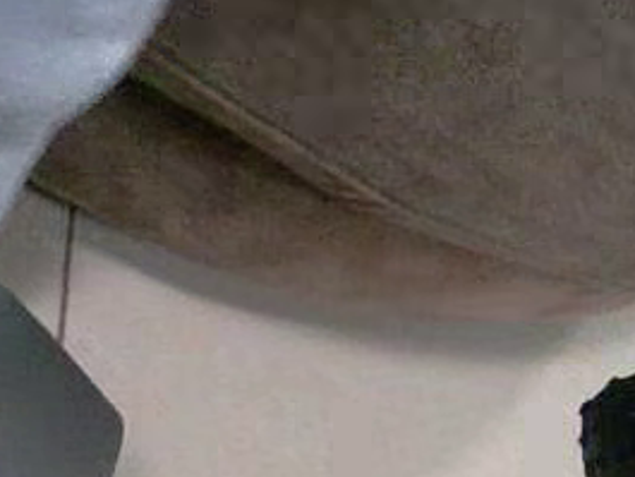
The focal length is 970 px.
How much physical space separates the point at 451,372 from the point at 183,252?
196mm

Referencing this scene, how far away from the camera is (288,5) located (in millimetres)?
242

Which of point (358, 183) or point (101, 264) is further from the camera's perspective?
point (101, 264)

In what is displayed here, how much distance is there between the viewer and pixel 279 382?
514mm

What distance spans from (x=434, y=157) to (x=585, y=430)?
182mm

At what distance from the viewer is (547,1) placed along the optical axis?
22.0 cm

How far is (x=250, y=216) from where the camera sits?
414mm

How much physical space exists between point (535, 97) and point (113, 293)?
11.32 inches

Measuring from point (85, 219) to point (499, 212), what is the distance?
24.8 cm

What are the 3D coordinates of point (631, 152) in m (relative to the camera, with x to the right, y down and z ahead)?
(0.079, -0.021, 0.261)

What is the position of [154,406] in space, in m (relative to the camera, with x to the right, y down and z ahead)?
(-0.082, 0.084, 0.480)

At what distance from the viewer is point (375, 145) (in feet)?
0.945

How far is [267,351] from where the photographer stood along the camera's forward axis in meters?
0.515

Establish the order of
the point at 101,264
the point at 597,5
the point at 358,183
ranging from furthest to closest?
the point at 101,264
the point at 358,183
the point at 597,5

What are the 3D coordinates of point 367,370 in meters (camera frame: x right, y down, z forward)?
(0.028, 0.073, 0.542)

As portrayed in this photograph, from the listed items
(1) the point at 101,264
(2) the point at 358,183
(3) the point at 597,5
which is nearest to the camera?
(3) the point at 597,5

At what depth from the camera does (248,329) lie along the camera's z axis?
513 mm

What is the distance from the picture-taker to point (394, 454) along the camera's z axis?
53.7cm

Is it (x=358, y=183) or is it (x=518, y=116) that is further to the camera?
(x=358, y=183)

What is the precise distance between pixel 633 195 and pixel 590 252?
0.146 feet

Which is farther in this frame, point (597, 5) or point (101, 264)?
point (101, 264)

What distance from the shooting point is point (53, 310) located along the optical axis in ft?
1.533

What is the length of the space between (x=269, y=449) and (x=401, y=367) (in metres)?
0.095
